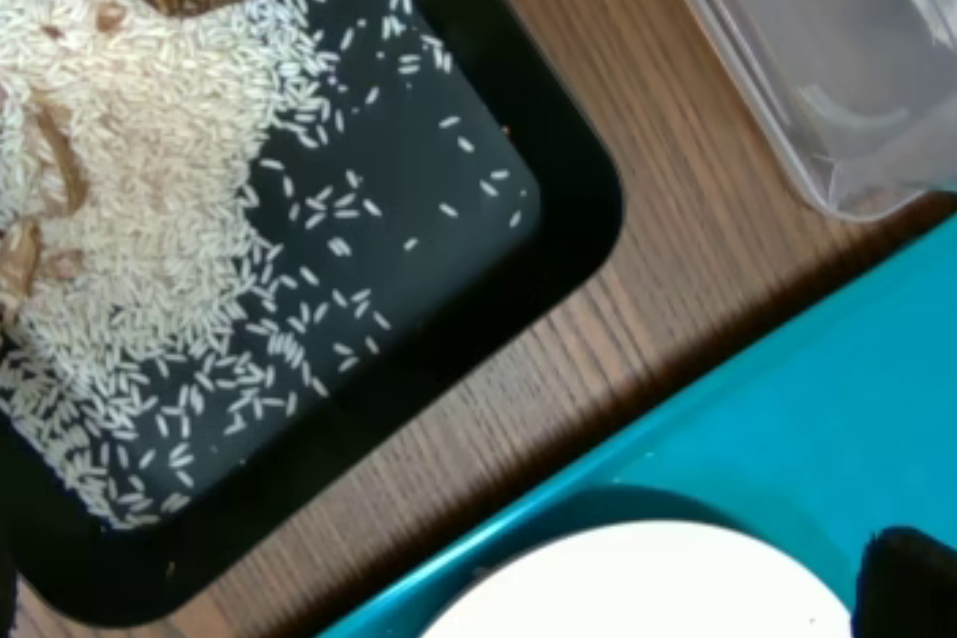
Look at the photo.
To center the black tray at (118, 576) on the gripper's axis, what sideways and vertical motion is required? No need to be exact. 3 inches left, 5 inches down
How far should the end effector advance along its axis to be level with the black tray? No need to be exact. 4 inches
